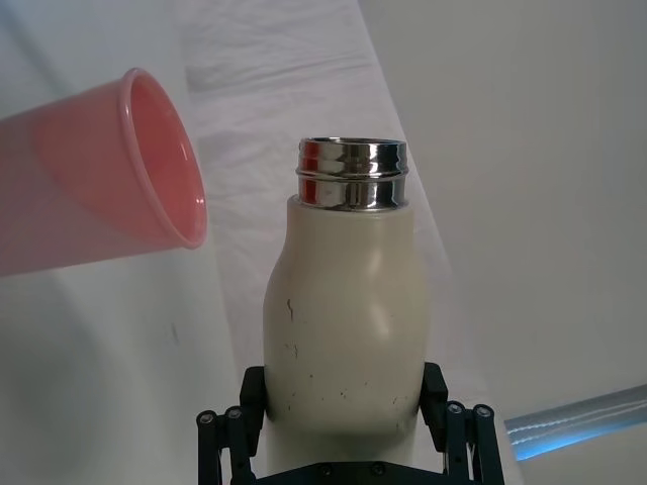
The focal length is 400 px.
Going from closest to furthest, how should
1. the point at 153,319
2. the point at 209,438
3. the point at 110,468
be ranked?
1. the point at 209,438
2. the point at 110,468
3. the point at 153,319

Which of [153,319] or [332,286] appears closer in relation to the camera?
[332,286]

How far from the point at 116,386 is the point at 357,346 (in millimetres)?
161

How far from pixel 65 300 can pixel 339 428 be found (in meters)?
0.150

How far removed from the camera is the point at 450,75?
76.8 centimetres

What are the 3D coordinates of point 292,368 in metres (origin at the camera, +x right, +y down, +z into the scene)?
(-0.013, 0.044, 0.145)

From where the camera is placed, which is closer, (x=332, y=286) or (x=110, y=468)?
(x=332, y=286)

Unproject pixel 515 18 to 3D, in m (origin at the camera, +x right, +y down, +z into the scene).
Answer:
(0.361, -0.442, 0.756)

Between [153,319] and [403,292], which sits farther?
[153,319]

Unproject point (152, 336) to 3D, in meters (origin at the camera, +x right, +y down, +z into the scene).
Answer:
(-0.123, 0.062, 0.280)

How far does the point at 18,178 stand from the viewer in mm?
120

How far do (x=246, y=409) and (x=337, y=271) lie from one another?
6.9 cm

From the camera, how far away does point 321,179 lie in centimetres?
13.2

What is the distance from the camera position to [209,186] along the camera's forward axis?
605 mm

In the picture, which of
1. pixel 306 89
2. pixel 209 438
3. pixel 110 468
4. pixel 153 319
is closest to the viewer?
pixel 209 438

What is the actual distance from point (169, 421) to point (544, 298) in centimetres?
73.4

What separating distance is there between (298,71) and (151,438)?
23.19 inches

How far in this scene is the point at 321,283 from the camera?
0.136 m

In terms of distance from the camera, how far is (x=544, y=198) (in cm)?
78.4

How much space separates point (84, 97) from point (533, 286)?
2.721 feet

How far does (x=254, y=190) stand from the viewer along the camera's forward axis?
60.0cm

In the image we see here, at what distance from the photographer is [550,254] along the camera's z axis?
0.780 meters

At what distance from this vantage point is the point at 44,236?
0.129 m
